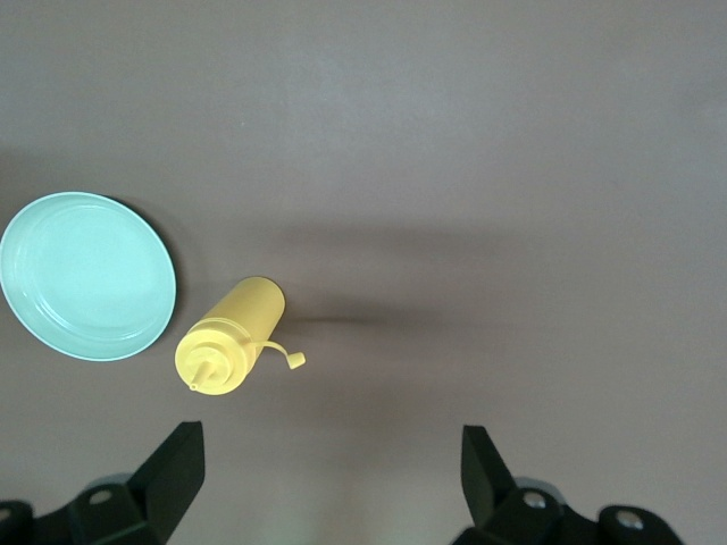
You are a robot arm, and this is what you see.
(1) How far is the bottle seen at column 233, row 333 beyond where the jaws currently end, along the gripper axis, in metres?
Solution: 0.208 m.
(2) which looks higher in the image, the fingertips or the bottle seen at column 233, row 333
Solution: The bottle seen at column 233, row 333.
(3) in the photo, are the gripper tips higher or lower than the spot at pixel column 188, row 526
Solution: Higher.
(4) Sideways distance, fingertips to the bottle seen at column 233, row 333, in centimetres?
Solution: 9.9 cm left.
